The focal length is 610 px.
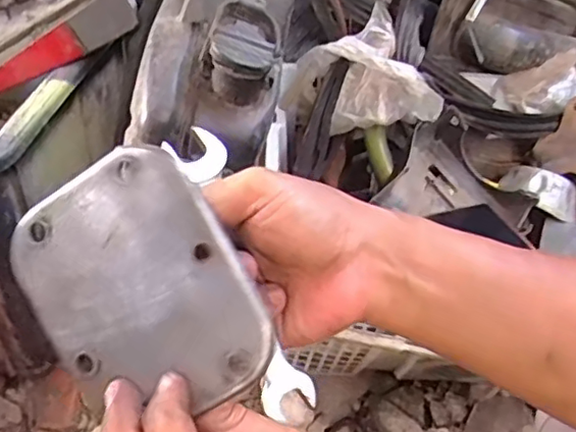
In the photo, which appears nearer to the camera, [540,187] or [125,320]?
[125,320]

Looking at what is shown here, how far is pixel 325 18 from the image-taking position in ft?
2.313

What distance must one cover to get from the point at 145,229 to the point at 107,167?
0.104ft

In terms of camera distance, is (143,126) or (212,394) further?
(143,126)

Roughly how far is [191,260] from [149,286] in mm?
23

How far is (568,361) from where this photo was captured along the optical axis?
0.277m

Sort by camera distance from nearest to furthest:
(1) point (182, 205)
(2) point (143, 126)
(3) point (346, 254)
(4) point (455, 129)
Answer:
(1) point (182, 205)
(3) point (346, 254)
(2) point (143, 126)
(4) point (455, 129)

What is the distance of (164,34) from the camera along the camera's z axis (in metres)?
0.553

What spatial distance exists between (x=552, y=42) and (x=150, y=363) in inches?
27.93

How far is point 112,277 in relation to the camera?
0.264 metres

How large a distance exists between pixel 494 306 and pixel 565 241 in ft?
1.441

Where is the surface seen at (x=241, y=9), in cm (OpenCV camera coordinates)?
(-4.2, -18.6, 55.9)

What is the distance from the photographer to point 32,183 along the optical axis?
634 mm

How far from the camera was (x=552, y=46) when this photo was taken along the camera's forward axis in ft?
2.512

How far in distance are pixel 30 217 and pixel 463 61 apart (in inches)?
25.45

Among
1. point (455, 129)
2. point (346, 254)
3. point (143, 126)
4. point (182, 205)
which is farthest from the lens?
point (455, 129)

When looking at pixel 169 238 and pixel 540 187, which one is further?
pixel 540 187

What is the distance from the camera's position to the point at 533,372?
0.284 metres

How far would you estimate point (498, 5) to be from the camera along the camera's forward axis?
75.6cm

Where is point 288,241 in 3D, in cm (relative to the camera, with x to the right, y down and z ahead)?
(0.0, 1.2, 27.4)

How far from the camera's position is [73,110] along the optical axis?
2.325ft

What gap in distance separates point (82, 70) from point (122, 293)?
46.7 cm

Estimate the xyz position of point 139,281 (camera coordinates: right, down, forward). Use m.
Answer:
(-0.063, 0.028, 0.260)
